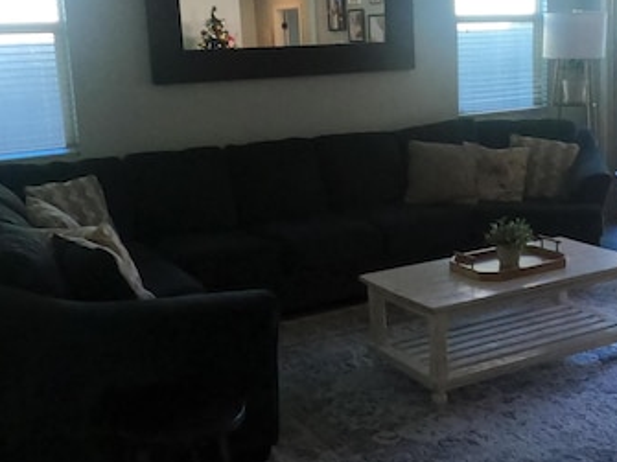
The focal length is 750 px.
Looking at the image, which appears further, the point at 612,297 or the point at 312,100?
the point at 312,100

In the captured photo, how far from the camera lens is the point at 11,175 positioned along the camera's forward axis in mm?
3900

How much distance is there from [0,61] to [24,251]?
2.17m

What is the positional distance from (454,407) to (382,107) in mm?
2611

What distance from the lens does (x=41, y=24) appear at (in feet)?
13.4

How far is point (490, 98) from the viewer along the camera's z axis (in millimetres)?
5500

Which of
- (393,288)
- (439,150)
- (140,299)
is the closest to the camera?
(140,299)

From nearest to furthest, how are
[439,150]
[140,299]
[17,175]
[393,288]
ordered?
[140,299], [393,288], [17,175], [439,150]

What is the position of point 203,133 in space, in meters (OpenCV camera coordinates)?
(-0.63, -0.60, 4.56)

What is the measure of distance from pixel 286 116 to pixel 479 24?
1.69m

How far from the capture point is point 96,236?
112 inches

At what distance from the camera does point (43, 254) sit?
2406 mm

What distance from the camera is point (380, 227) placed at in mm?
4152

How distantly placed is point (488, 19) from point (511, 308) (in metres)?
2.49

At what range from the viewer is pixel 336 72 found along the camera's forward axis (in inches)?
190

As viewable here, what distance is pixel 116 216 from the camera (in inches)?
160

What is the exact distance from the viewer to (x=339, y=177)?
461 centimetres

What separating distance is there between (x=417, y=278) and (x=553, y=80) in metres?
3.08

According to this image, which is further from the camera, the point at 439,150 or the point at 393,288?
the point at 439,150

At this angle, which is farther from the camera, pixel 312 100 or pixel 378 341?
pixel 312 100

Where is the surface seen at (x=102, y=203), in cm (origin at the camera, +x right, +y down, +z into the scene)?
(-105, -15, 390)

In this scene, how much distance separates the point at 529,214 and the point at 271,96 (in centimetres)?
174

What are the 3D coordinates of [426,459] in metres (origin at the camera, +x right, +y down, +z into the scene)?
(0.41, 0.78, 2.59)
